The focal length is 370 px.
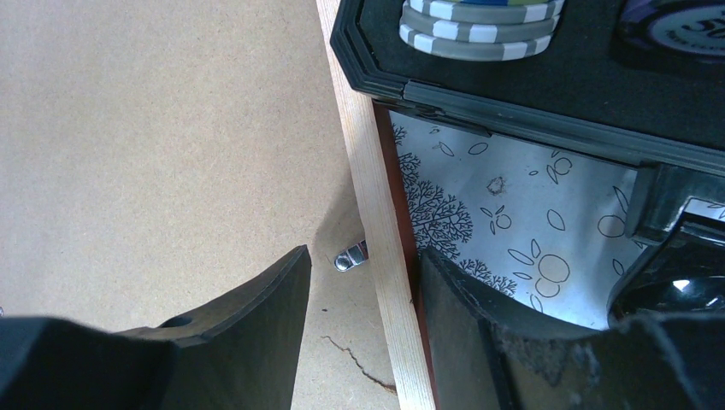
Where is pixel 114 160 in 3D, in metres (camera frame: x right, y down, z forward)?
(-0.141, -0.028, 0.206)

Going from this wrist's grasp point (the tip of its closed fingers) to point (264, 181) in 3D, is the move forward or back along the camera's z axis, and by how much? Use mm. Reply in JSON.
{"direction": "forward", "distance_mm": 20}

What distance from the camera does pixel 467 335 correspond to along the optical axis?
7.9 cm

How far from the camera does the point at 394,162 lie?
145mm

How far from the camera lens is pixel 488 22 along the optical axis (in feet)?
0.270

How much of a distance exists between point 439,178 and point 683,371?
0.397 feet

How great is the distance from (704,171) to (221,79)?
0.583ft

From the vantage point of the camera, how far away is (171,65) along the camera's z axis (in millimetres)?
185

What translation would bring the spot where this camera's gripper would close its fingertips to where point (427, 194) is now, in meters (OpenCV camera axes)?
(0.026, -0.024, 0.001)

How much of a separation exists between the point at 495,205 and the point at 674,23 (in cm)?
7.6

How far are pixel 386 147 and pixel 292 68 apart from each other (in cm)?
5.9

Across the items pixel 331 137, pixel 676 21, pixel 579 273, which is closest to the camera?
pixel 676 21

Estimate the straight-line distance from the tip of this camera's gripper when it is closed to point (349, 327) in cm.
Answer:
3.4

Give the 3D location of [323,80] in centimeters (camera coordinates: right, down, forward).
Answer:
(-1.8, -5.4, 15.6)

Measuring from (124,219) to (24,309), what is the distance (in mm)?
120

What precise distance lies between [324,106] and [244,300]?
0.310ft

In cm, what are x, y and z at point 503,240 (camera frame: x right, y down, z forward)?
(5.2, 1.2, 14.1)

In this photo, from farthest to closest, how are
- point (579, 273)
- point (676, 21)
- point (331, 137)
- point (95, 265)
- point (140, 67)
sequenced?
point (95, 265), point (140, 67), point (331, 137), point (579, 273), point (676, 21)

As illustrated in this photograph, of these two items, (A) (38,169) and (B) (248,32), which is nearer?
(B) (248,32)

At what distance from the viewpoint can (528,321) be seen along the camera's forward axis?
0.073 metres

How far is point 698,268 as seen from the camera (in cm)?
8.8

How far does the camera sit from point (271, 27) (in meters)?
0.165

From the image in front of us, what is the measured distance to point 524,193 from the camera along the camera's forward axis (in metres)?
0.137

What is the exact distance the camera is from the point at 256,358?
79mm

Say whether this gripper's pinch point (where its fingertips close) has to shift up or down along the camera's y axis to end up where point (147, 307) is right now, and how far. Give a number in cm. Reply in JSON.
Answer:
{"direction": "down", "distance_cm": 3.6}

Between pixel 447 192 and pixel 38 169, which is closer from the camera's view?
pixel 447 192

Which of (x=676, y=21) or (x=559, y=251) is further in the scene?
(x=559, y=251)
